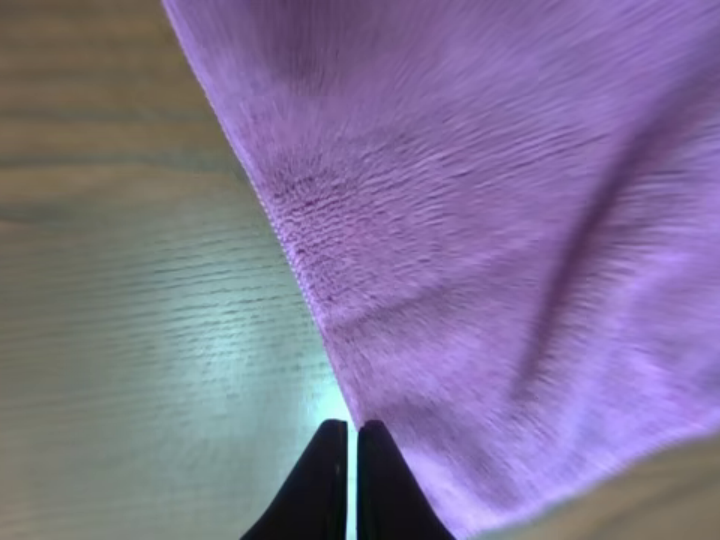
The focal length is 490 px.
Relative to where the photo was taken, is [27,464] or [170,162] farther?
[27,464]

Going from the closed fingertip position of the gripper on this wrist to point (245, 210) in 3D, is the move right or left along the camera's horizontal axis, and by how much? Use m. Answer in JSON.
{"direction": "left", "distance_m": 0.040}

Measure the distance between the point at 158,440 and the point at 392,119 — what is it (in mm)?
164

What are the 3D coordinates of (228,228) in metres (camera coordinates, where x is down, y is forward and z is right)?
(-0.015, 0.180, -0.049)

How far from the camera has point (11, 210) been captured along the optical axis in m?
0.172

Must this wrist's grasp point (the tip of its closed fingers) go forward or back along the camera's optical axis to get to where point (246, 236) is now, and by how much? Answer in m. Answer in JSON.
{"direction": "forward", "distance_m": 0.087}

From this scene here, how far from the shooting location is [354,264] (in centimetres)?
18.9

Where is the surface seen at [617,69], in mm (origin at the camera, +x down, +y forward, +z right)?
(-71, 173, 91)

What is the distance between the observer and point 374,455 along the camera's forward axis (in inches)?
3.02

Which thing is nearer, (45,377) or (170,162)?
(170,162)

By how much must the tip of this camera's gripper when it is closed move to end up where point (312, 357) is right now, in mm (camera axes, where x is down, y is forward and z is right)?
(2, 105, -17)

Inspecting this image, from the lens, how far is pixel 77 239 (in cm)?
17.7

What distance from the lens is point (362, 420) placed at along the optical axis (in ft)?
0.693

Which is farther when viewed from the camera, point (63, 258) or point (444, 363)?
point (444, 363)

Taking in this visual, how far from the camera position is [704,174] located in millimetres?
189

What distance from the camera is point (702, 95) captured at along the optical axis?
0.179m

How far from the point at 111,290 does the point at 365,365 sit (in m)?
0.104

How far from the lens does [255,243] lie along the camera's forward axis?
0.183 metres

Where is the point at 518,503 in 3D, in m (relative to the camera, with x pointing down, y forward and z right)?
(0.112, 0.234, 0.076)

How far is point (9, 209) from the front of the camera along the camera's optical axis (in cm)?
17.2

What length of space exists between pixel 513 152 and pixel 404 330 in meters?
0.080

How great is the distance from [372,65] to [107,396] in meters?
0.167

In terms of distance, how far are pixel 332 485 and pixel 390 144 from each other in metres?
0.132

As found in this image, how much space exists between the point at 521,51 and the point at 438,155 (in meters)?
0.044

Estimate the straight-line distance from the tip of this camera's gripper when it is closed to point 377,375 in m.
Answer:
0.111
